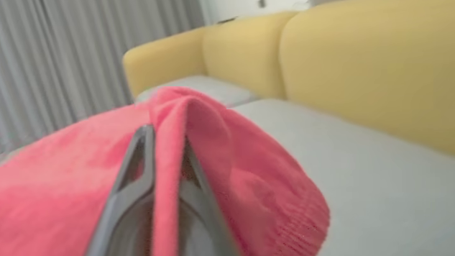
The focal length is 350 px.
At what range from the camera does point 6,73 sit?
299.0cm

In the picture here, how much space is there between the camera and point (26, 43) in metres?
2.993

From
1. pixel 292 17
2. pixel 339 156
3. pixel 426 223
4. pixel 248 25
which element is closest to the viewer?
pixel 426 223

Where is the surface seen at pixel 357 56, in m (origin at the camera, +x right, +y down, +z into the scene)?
(0.372, -0.211, 1.100)

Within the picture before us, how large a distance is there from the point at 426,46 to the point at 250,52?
100.5 centimetres

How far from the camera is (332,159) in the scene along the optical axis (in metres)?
0.898

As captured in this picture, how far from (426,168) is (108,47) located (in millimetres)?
3024

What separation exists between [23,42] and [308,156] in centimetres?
307.0

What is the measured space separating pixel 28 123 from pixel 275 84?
2.607 m

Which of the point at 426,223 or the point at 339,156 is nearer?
the point at 426,223

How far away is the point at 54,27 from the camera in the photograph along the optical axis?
3.051 m

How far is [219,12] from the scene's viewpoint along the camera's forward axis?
297.5 centimetres

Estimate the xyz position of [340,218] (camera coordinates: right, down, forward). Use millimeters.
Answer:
(195, 159, 681)

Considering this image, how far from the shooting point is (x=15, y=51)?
2.976 metres

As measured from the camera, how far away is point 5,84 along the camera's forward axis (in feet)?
9.855

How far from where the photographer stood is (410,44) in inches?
35.92

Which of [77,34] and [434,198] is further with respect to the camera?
[77,34]

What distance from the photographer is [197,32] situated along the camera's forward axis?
8.840ft

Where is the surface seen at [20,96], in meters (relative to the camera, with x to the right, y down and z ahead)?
(-1.971, -0.302, 3.074)

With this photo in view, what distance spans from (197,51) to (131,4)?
110.7 centimetres

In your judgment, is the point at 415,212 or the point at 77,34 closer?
the point at 415,212

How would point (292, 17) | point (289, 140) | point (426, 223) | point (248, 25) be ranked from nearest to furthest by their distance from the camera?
point (426, 223), point (289, 140), point (292, 17), point (248, 25)

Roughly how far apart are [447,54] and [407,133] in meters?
0.242
